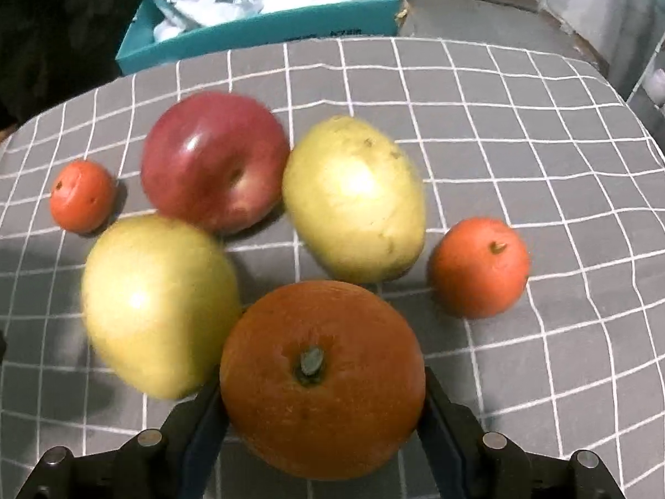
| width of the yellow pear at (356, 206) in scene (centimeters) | 5.6 |
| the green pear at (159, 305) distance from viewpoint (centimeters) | 11.0 |
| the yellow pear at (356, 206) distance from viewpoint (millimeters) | 123 |
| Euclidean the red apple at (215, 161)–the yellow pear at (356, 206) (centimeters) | 6.1 |
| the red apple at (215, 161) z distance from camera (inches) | 5.1 |
